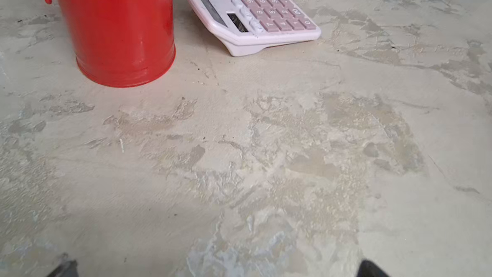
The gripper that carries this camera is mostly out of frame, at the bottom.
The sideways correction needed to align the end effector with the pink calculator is 3.2 cm right.
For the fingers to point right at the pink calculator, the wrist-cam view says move up.
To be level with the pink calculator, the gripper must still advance 23.5 cm.
